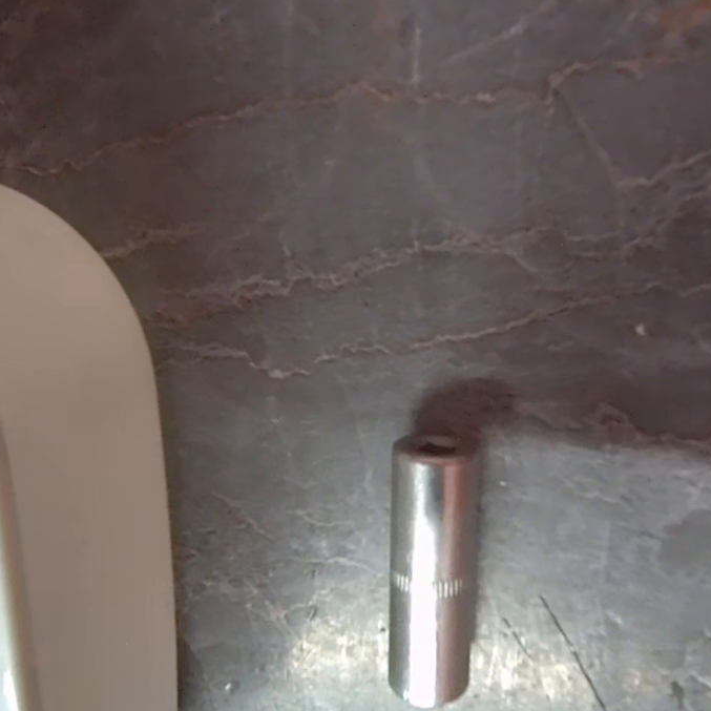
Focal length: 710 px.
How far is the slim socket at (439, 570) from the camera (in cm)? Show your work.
Real size ≈ 1.6 cm
Edges: (391, 569), (475, 571)
Apparent size = sqrt((475 - 391)^2 + (571 - 569)^2) = 84 px
Depth = focal length * real size / apparent size = 710 * 1.6 / 84 = 13.5 cm
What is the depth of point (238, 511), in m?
0.155
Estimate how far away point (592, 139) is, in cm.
12.9
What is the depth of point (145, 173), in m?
0.144
